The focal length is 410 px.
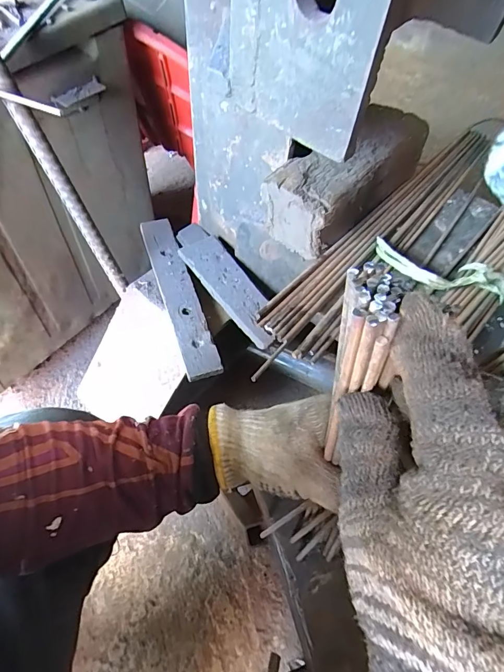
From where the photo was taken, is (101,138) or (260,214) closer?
(260,214)

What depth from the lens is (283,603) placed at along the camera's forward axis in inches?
24.65

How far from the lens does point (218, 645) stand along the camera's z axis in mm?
591

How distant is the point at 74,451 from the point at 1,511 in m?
0.056

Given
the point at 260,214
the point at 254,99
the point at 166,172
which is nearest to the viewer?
the point at 254,99

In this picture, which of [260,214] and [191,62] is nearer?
[191,62]

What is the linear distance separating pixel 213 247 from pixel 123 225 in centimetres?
23.2

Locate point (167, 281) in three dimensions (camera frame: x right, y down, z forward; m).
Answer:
(-0.125, -0.081, 0.605)

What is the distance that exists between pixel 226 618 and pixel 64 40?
825 millimetres

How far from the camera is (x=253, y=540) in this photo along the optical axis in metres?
0.433

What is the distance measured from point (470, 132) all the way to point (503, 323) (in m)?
0.389

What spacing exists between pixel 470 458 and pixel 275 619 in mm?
608

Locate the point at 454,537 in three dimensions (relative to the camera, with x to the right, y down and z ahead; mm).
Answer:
(72, 72, 145)

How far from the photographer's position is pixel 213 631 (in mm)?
601

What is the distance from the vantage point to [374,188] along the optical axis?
1.600 feet

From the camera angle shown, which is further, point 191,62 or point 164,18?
point 164,18

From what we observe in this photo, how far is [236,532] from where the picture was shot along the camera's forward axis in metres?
0.675

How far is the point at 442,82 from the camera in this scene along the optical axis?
150.0 cm

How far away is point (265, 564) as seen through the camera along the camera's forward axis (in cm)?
65.2

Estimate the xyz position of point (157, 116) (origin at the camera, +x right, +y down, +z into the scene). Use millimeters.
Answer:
(-183, -423, 787)

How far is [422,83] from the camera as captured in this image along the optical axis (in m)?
1.515

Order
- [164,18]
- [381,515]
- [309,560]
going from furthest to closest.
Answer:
[164,18]
[309,560]
[381,515]

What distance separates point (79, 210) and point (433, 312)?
481 millimetres
